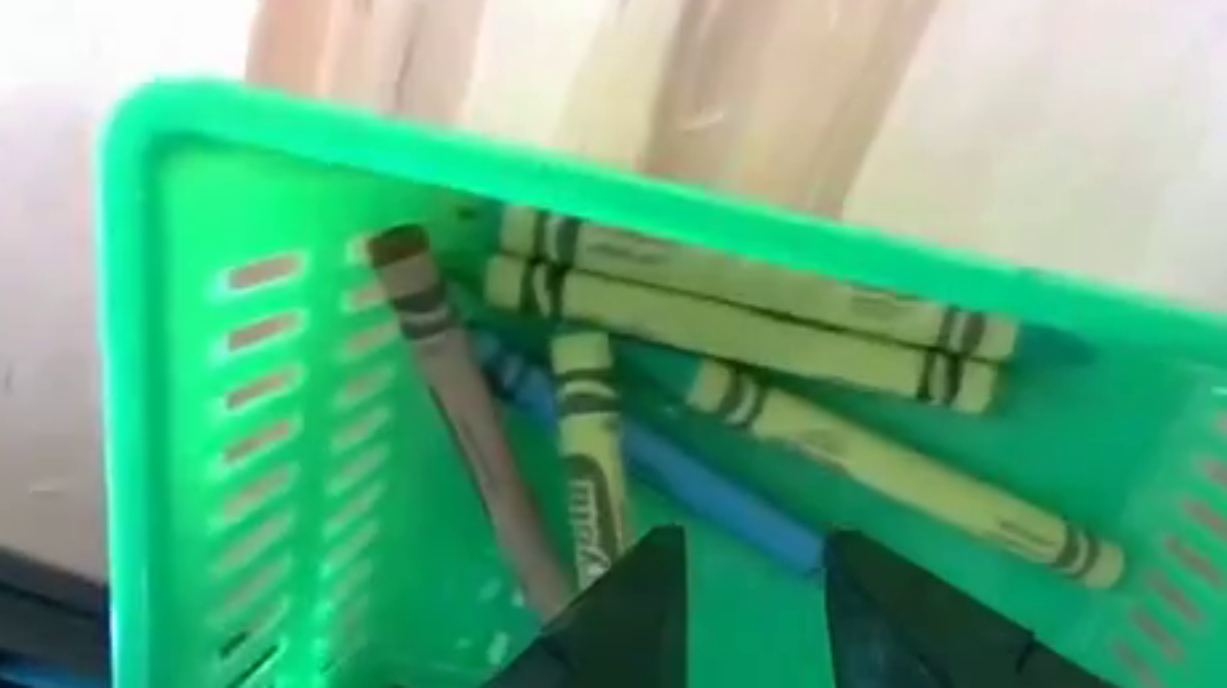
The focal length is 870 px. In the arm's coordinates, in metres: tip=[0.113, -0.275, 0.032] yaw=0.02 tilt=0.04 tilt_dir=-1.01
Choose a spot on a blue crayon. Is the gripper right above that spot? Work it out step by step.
Blue crayon: at (753, 518)
Going straight down, the gripper lands at: (738, 458)
Offset right in the image ~ 0.003 m
Offset up in the image ~ -0.008 m
Image right, in the arm's axes = (cos(yaw), sin(yaw)) = (cos(0.02), sin(0.02)) = (1.000, 0.020)
Image up, in the arm's axes = (-sin(yaw), cos(yaw)) = (-0.020, 1.000)
Move = offset right * image right + offset up * image up = 0.003 * (1.000, 0.020) + (-0.008) * (-0.020, 1.000) = (0.003, -0.008) m
New position = tip + move = (0.113, -0.275) + (0.003, -0.008) = (0.116, -0.283) m
Length of the move = sqrt(0.003**2 + (-0.008)**2) = 0.009 m
Lined up (within 0.02 m)? 0.009 < 0.02, so yes
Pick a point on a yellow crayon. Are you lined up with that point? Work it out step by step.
Yellow crayon: at (822, 305)
Going straight down, the gripper lands at: (738, 458)
Offset right in the image ~ 0.012 m
Offset up in the image ~ 0.027 m
Image right, in the arm's axes = (cos(yaw), sin(yaw)) = (cos(0.02), sin(0.02)) = (1.000, 0.020)
Image up, in the arm's axes = (-sin(yaw), cos(yaw)) = (-0.020, 1.000)
Move = offset right * image right + offset up * image up = 0.012 * (1.000, 0.020) + 0.027 * (-0.020, 1.000) = (0.011, 0.027) m
New position = tip + move = (0.113, -0.275) + (0.011, 0.027) = (0.124, -0.248) m
Length of the move = sqrt(0.011**2 + 0.027**2) = 0.029 m
Lined up (within 0.02 m)? 0.029 >= 0.02, so no
